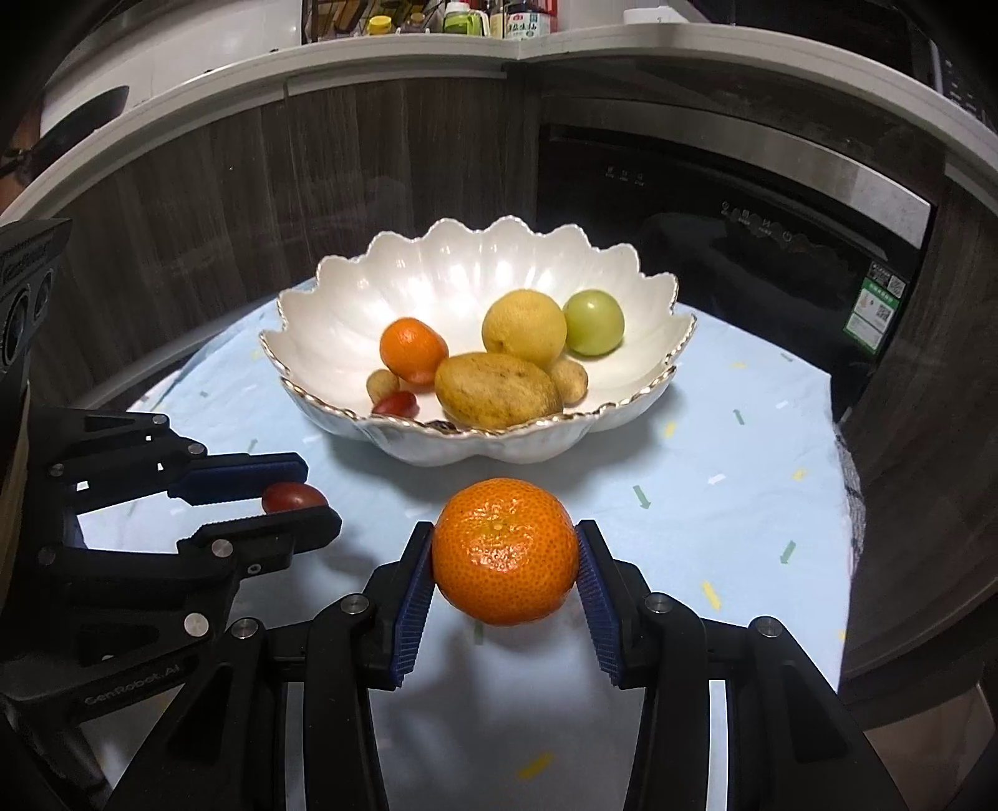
To crop away whatever lies beyond the red cherry tomato at pixel 282,496, on the side opposite the tangerine at pixel 504,536, which edge of the image would you trim, left or right?
left
If a person described the lemon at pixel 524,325 as being to the left of the red cherry tomato at pixel 282,496 here, did they get it right?
no
Were the photo printed and hung upside down on a wall, which of the red cherry tomato at pixel 282,496 or the lemon would be seen nearer the floor?
the lemon
